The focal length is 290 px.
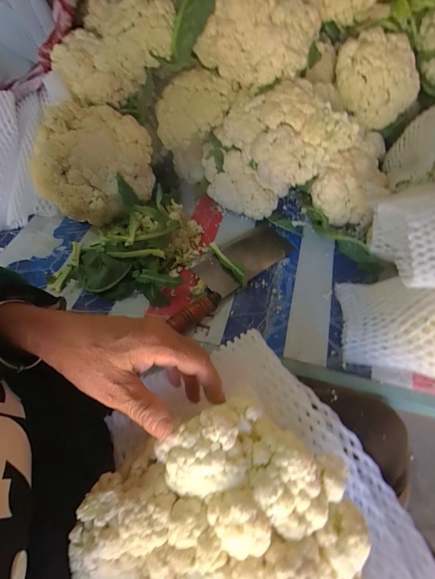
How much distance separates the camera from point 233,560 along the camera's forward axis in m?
0.170

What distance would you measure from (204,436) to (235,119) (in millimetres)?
463

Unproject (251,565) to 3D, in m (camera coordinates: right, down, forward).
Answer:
(0.020, 0.160, 0.169)

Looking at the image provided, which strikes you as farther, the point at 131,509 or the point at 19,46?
the point at 19,46

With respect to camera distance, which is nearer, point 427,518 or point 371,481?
point 371,481

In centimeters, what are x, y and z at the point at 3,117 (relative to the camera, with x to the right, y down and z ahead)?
(-38.1, -30.7, 52.3)

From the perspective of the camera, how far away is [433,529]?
628 millimetres

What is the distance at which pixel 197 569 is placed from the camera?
0.170m

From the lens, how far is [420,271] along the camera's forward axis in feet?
1.079

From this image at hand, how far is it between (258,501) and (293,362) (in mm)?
251

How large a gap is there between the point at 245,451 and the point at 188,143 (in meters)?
0.484

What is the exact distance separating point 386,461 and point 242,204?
0.425m

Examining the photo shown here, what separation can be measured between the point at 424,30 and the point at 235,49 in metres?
0.410

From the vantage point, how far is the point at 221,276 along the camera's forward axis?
477 millimetres

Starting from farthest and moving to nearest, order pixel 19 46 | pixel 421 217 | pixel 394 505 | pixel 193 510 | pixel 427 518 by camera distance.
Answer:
1. pixel 19 46
2. pixel 427 518
3. pixel 421 217
4. pixel 394 505
5. pixel 193 510

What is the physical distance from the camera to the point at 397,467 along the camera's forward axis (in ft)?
0.961

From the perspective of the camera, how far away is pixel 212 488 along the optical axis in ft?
0.601

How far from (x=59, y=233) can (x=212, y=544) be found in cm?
53.7

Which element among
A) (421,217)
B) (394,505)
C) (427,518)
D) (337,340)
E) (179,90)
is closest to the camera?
(394,505)

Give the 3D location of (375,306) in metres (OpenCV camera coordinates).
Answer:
(0.217, 0.024, 0.403)

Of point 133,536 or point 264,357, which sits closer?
point 133,536

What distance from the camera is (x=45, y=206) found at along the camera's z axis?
544mm

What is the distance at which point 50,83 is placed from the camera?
0.526 metres
